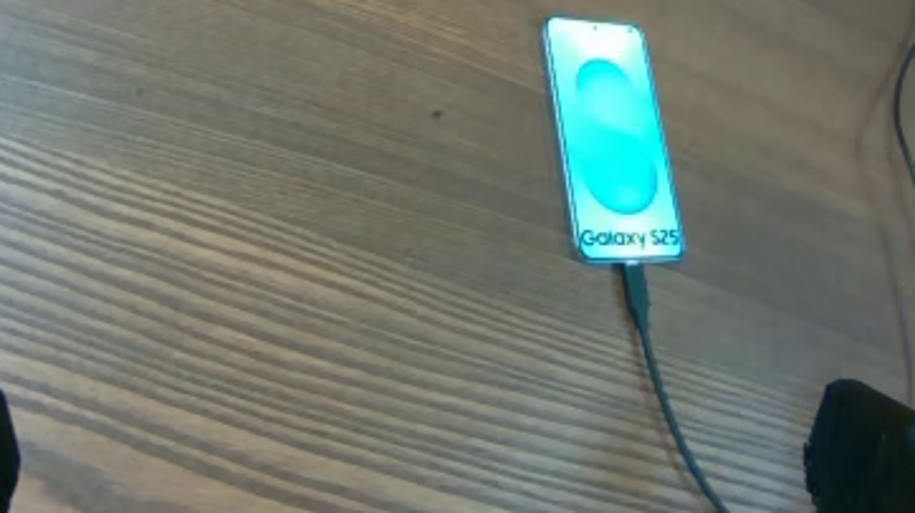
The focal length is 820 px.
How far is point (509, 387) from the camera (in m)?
0.398
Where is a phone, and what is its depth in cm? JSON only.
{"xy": [605, 104], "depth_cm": 47.6}
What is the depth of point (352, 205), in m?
0.399
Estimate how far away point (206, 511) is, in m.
0.331
